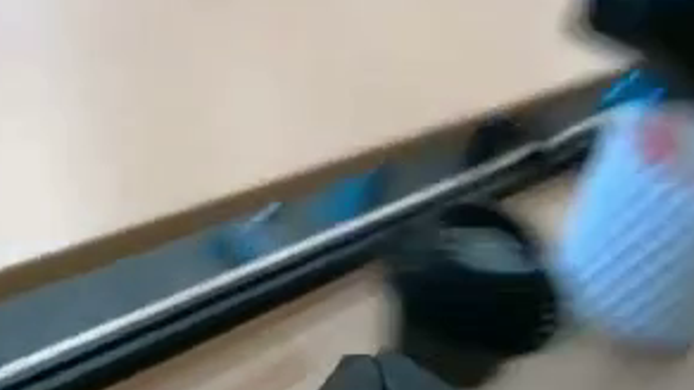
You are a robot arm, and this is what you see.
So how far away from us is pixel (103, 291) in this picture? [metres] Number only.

0.540

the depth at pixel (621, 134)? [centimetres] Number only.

52.1

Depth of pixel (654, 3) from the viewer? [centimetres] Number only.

20.2

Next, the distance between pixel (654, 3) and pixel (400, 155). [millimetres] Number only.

549

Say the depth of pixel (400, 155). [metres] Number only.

0.750

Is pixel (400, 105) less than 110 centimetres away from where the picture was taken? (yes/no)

yes

